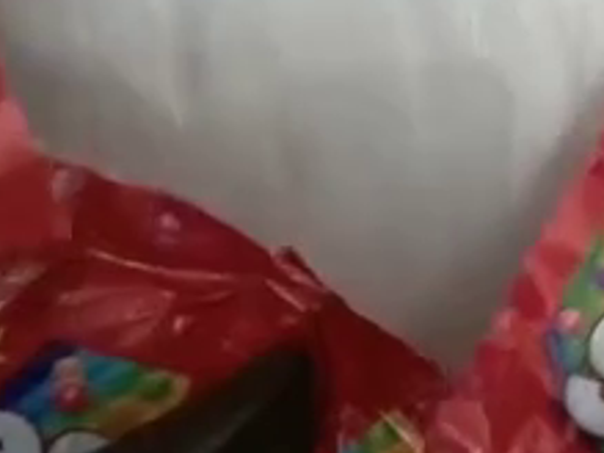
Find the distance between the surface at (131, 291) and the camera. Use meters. 0.101 meters
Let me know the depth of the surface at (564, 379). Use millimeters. 95 millimeters
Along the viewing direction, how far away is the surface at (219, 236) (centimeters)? 10.1 centimeters
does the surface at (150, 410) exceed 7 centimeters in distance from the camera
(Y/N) Y
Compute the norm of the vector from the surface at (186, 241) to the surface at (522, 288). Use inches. 1.4 inches
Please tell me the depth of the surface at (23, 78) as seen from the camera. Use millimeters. 122 millimeters
